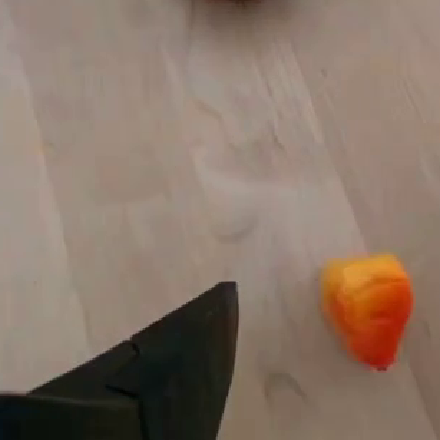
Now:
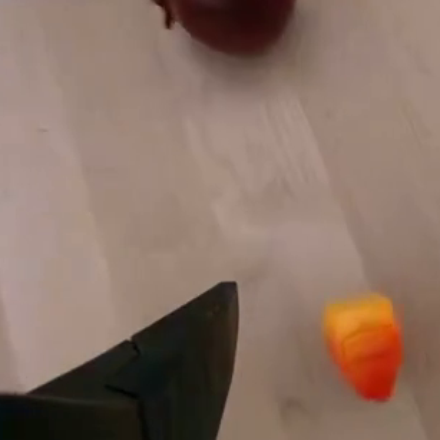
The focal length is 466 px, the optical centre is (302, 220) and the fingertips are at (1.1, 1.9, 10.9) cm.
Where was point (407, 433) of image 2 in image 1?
[406, 407]
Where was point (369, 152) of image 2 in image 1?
[365, 113]
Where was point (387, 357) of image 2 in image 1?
[399, 314]
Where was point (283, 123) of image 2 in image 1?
[275, 77]
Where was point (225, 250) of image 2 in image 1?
[206, 204]
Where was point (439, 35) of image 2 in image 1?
[435, 6]
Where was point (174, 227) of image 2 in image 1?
[145, 178]
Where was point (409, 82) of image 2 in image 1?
[406, 47]
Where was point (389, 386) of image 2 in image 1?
[392, 350]
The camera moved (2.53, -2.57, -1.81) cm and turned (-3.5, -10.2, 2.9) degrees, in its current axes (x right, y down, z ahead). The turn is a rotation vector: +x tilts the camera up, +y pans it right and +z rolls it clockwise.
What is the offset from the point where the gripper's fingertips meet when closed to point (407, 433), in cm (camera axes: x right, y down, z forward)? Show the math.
Match in image 1: (406, 407)
Lens distortion: small
Without the rotation = (406, 407) rotated by (3.5, 10.2, -2.9) degrees = (503, 377)
Disparity in x = 503 − 407 = 96 px
Pixels from centre = 503 − 302 = 201 px
Depth = (focal length × move right − pixels from centre × move ahead) / disparity = (466 × 2.53 − 201 × (-1.81)) / 96 = (1178.98 − (-363.81)) / 96 = 1542.79 / 96 = 16.1 cm
Right of the camera = (x − centre x) × depth / focal length = (407 − 302) × 16.1 / 466 = 3.6 cm
Down from the camera = (y − centre y) × depth / focal length = (433 − 220) × 16.1 / 466 = 7.4 cm
Offset = (right, down, depth) − fingertips = (3.6, 7.4, 16.1) − (1.1, 1.9, 10.9) = (2.5, 5.5, 5.2) cm
Between the fingers? no
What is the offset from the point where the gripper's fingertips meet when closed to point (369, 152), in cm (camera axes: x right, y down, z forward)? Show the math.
Match in image 1: (365, 113)
Lens distortion: small
Without the rotation = (365, 113) rotated by (3.5, 10.2, -2.9) degrees = (448, 72)
Disparity in y = 72 − 152 = -80 px
Pixels from centre = 72 − 220 = -148 px
Depth = (focal length × move down − pixels from centre × move ahead) / disparity = (466 × (-2.57) − (-148) × (-1.81)) / (-80) = (-1197.62 − 267.88) / (-80) = -1465.5 / (-80) = 18.3 cm
Right of the camera = (x − centre x) × depth / focal length = (369 − 302) × 18.3 / 466 = 2.6 cm
Down from the camera = (y − centre y) × depth / focal length = (152 − 220) × 18.3 / 466 = -2.7 cm
Offset = (right, down, depth) − fingertips = (2.6, -2.7, 18.3) − (1.1, 1.9, 10.9) = (1.5, -4.6, 7.4) cm
Between the fingers? no
